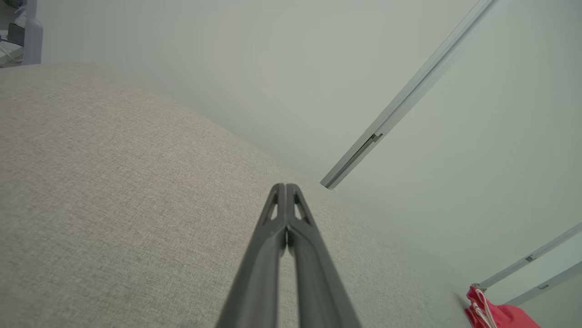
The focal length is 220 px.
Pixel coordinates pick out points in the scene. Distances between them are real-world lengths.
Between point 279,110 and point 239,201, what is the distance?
46.8cm

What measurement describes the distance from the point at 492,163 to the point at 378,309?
0.817 metres

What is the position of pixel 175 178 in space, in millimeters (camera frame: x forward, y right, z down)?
(251, -131, 4)

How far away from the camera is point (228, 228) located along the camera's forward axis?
0.238 metres

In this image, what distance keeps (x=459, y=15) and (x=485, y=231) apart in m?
0.868

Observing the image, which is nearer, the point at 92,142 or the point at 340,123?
the point at 92,142

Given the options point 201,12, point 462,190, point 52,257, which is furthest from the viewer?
point 462,190

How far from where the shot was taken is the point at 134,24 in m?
0.568

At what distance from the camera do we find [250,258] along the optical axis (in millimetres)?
67

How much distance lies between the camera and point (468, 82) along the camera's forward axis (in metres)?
0.648

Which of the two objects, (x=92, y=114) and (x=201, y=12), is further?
(x=201, y=12)

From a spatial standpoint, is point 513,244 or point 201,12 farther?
point 513,244

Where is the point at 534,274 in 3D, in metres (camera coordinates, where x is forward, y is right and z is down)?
(0.983, 1.146, 0.474)

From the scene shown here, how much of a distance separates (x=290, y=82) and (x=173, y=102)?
0.346 meters

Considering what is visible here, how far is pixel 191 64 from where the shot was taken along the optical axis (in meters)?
0.619

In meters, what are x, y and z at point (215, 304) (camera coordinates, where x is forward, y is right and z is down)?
(0.177, -0.061, 0.105)

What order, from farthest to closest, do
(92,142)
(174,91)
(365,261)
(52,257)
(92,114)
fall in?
(174,91)
(365,261)
(92,114)
(92,142)
(52,257)

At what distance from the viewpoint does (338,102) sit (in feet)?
2.217

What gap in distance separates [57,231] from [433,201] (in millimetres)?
1021

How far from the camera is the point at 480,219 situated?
0.906m

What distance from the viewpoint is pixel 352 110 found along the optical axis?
2.252ft

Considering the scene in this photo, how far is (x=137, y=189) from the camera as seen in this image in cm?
21.2

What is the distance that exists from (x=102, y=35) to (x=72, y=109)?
0.522 meters
